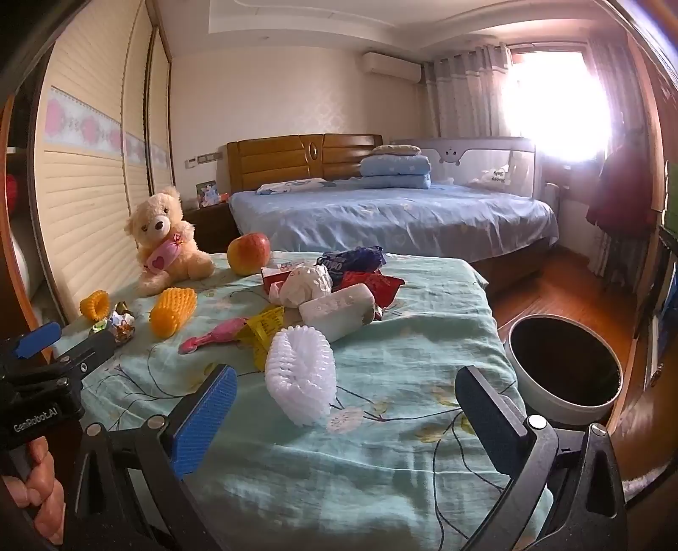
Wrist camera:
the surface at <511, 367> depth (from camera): 0.232 m
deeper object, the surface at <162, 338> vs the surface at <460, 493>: the surface at <162, 338>
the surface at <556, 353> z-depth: 0.318 m
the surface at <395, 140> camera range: 2.662 m
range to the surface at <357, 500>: 0.134 m
